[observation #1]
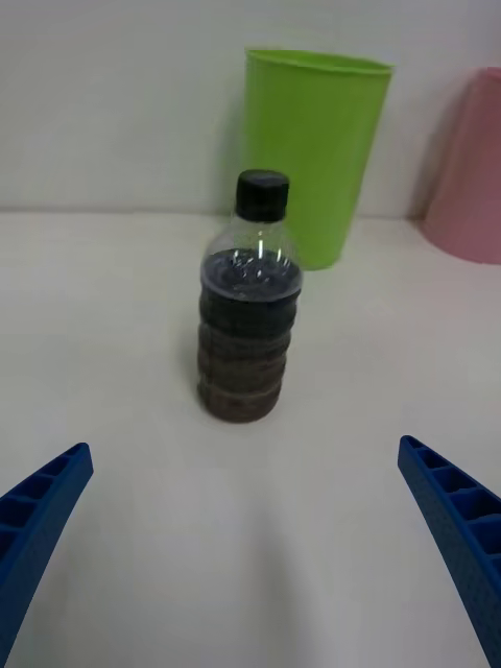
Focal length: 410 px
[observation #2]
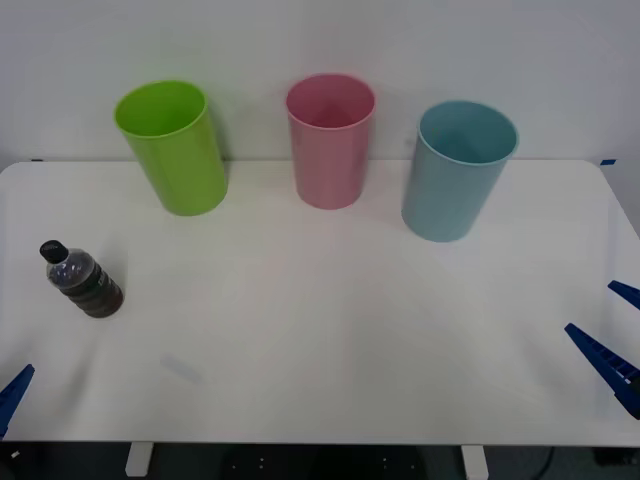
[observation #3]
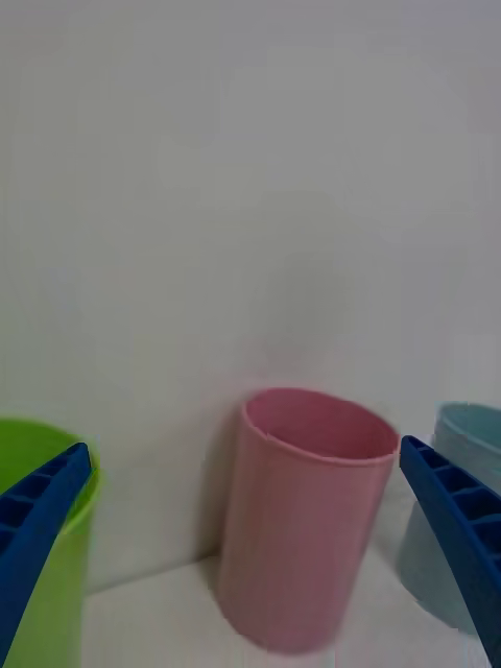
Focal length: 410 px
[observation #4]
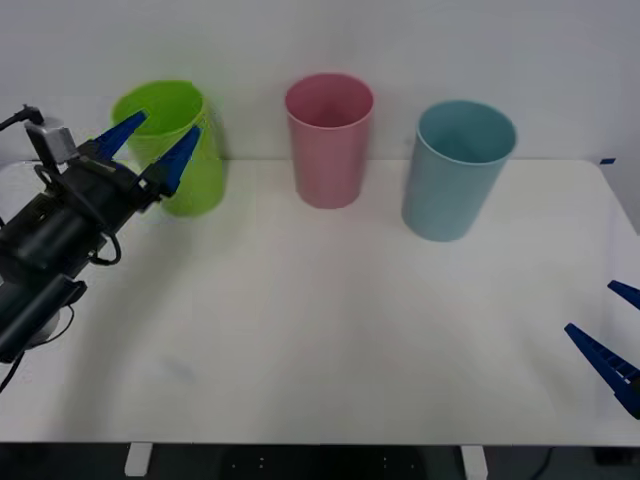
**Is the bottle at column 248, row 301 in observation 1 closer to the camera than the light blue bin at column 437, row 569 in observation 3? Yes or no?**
yes

